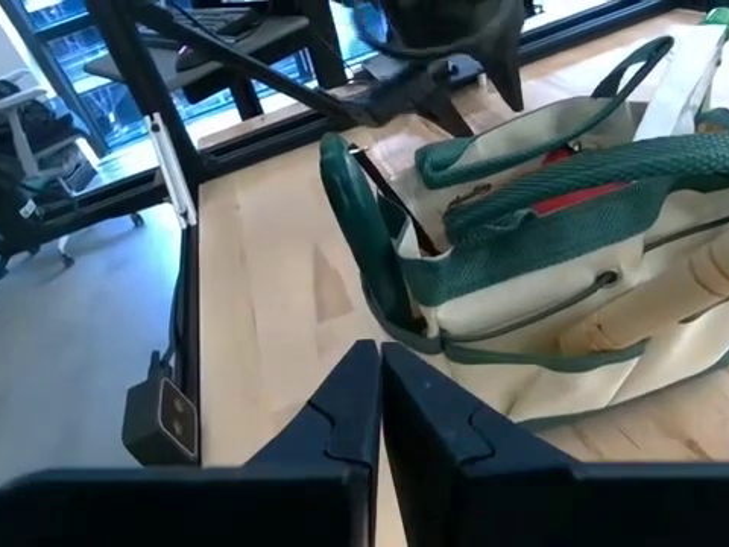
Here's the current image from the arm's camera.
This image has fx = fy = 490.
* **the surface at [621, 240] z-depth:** 20 centimeters
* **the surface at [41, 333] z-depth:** 213 centimeters
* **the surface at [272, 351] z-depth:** 39 centimeters
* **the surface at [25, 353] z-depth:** 204 centimeters
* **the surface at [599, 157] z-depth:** 17 centimeters
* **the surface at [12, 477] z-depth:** 153 centimeters
